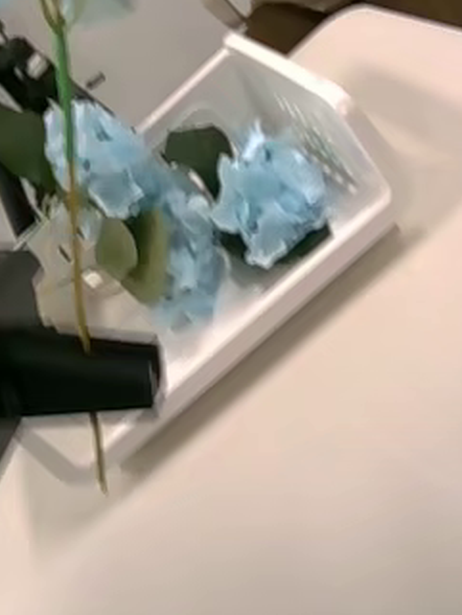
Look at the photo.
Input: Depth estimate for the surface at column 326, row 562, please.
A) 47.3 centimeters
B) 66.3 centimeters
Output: A)
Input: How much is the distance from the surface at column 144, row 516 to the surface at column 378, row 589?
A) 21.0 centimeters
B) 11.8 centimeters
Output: A)
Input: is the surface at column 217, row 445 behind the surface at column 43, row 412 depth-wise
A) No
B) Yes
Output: B)
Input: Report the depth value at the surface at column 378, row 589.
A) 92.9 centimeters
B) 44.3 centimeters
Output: B)
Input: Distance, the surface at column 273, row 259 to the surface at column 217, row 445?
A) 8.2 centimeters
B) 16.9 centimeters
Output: B)
